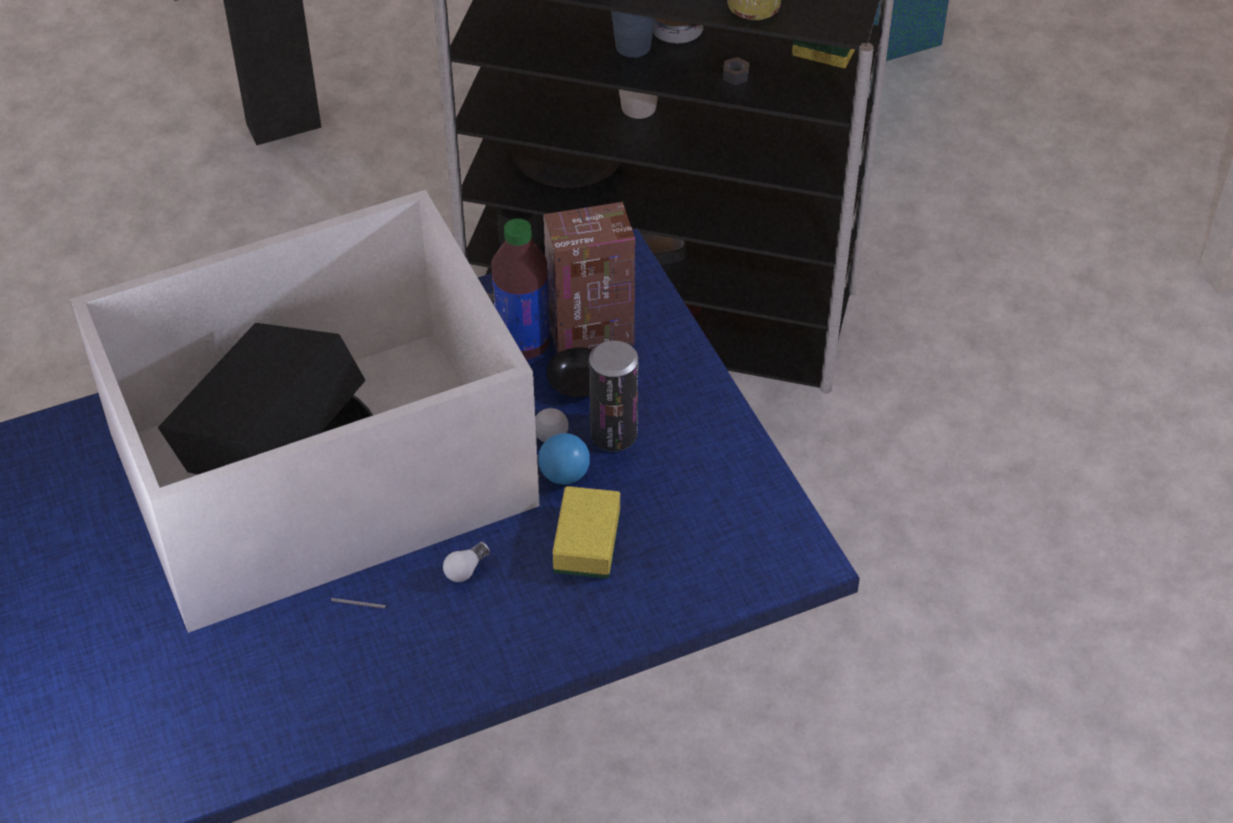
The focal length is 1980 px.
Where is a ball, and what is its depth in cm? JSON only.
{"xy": [564, 459], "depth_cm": 216.1}
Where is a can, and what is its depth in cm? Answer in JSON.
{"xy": [614, 395], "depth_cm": 215.7}
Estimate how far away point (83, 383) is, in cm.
352.9
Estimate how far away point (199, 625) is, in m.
2.073
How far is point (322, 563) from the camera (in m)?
2.088
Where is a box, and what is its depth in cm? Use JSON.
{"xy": [262, 397], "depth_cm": 205.3}
